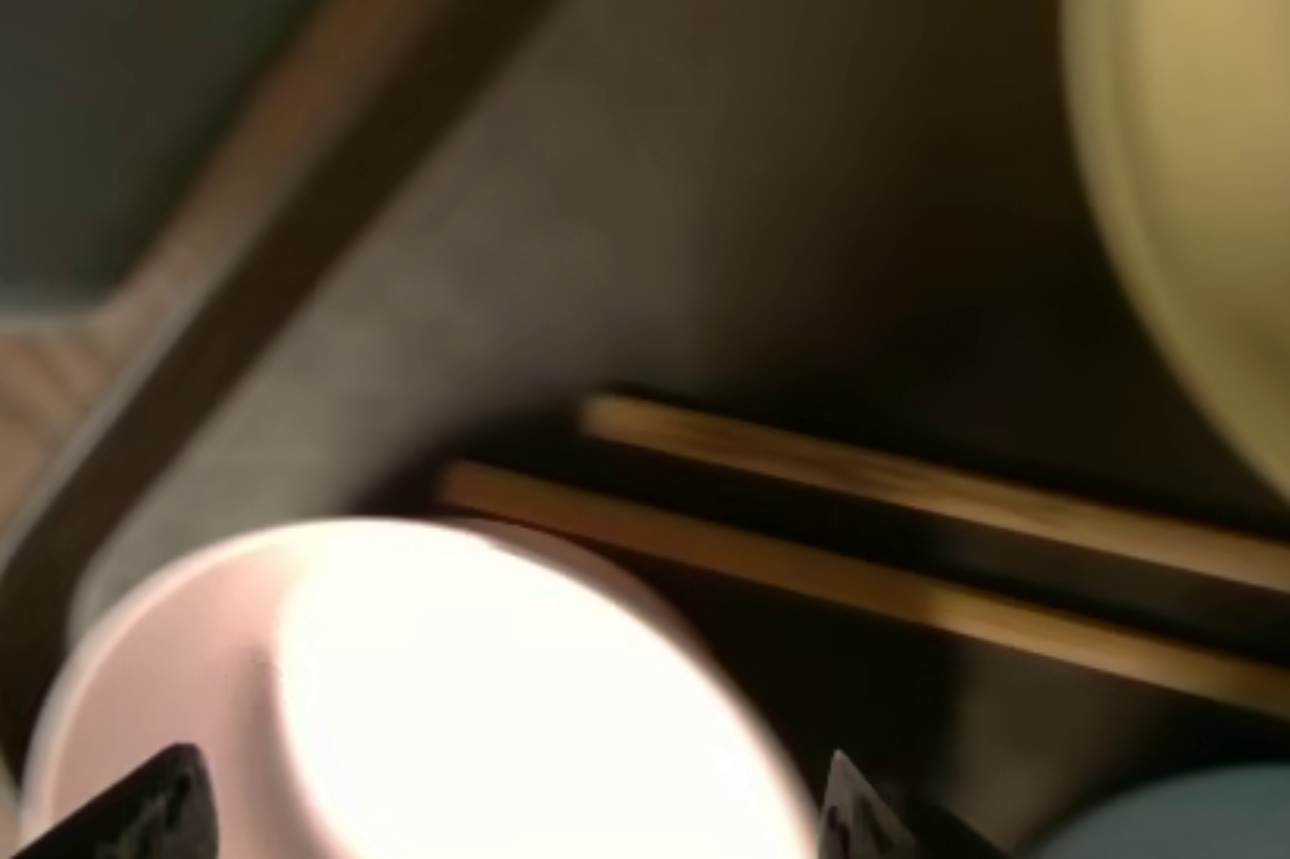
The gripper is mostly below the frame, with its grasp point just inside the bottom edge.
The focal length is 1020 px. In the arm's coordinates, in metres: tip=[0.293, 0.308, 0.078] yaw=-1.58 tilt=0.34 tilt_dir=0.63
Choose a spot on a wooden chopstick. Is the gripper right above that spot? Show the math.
Wooden chopstick: pixel (1207, 673)
Spot straight below the gripper: (604, 603)
Offset right in the picture ≈ 0.094 m
Offset up in the picture ≈ -0.006 m
Picture right, in the arm's axes = (cos(yaw), sin(yaw)) = (cos(-1.58), sin(-1.58)) = (-0.009, -1.000)
Picture up, in the arm's axes = (-sin(yaw), cos(yaw)) = (1.000, -0.009)
Move = offset right × picture right + offset up × picture up = 0.094 × (-0.009, -1.000) + (-0.006) × (1.000, -0.009) = (-0.007, -0.094) m
New position = tip + move = (0.293, 0.308) + (-0.007, -0.094) = (0.286, 0.214) m
Distance to move = √((-0.007)² + (-0.094)²) = 0.094 m
Lined up (within 0.02 m)? 0.094 ≥ 0.02, so no
